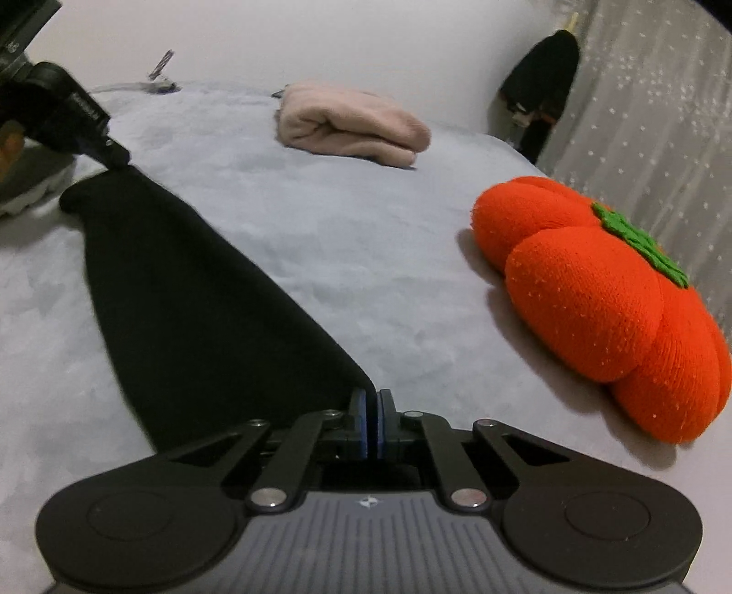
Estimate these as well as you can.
So how far away from us is point (217, 118) in this picture?
A: 47.7 cm B: 32.0 cm
A
How far does point (251, 218) lie from the point of view of this shot?
A: 15.6 cm B: 26.3 cm
B
Going by depth from the camera, is point (607, 189) the nearer one relative to point (322, 240)?
A: Yes B: No
B
Straight-line distance, point (217, 118) to point (587, 326)?
A: 60.8 cm B: 40.8 cm C: 27.4 cm
A
